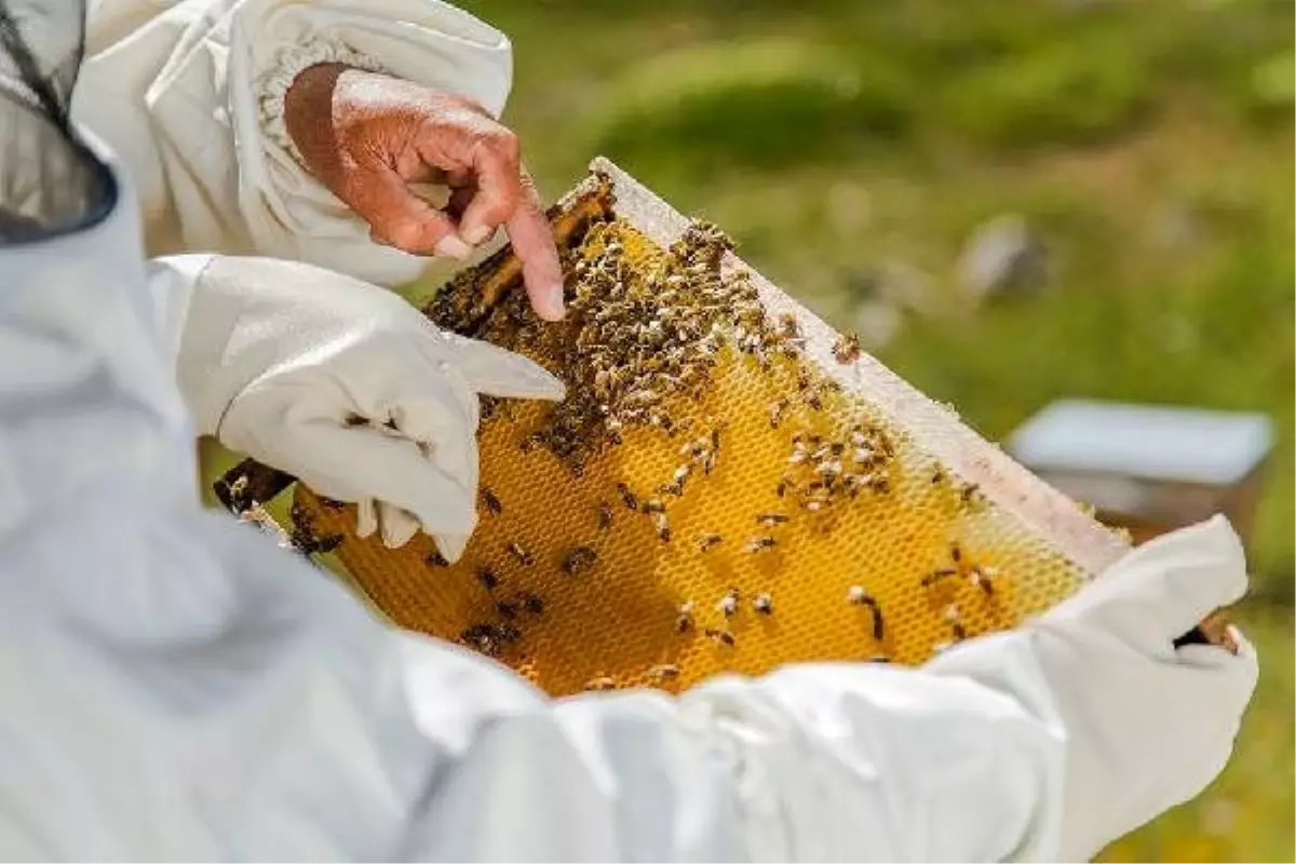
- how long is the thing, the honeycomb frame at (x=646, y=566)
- about 0.54 m
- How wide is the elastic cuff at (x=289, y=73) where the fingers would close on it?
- about 0.07 m
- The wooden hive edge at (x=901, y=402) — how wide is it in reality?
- about 0.02 m
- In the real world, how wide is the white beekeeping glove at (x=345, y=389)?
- about 0.12 m
